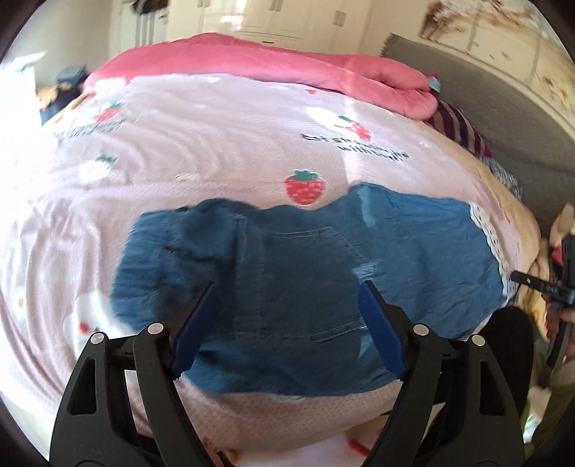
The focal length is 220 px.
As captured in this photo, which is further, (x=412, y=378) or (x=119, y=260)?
(x=119, y=260)

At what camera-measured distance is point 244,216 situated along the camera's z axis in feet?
0.59

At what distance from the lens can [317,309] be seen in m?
0.14

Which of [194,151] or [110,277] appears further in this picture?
[194,151]

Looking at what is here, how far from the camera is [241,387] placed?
11.1 cm

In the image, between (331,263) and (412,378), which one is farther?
(331,263)

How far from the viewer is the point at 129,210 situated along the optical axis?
19.4 cm

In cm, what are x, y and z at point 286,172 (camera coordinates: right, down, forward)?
(0.0, -7.7, 29.3)

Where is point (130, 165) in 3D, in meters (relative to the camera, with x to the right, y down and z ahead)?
(-0.213, -0.086, 0.239)

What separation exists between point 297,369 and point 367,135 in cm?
47.5

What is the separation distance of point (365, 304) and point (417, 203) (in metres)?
0.24

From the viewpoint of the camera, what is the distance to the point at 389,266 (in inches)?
7.34

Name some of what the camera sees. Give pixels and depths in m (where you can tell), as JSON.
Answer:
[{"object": "striped pillow", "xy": [456, 126], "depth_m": 0.821}, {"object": "pink strawberry-print bedsheet", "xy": [216, 137], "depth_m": 0.318}, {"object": "white lace hem", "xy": [492, 241]}, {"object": "grey headboard", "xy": [503, 108]}, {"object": "rolled pink quilt", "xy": [252, 61], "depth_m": 0.556}]

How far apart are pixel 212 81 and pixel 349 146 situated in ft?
1.45

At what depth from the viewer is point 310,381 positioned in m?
0.12

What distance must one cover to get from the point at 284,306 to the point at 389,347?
8.1cm

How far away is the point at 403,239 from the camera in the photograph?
21.7cm

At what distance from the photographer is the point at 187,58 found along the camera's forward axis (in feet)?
1.67
